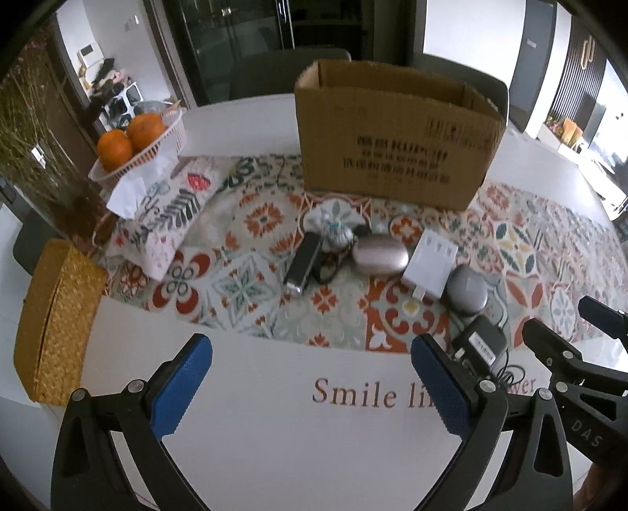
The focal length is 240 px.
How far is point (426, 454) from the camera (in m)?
0.17
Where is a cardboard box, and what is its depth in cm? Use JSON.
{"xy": [382, 130], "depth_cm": 21.6}
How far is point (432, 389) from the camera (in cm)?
8.2
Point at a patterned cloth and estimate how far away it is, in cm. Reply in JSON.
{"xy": [247, 217], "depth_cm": 31.7}
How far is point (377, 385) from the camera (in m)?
0.21
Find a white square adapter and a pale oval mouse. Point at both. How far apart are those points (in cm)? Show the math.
White square adapter: at (430, 265), depth ≈ 24.2 cm
Pale oval mouse: at (378, 254), depth ≈ 24.5 cm
Difference in the image plane ≈ 6.2 cm
Depth difference = 24.5 − 24.2 = 0.3 cm
Distance = √(difference in the image plane² + depth difference²) = √(6.2² + 0.3²) = 6.2 cm
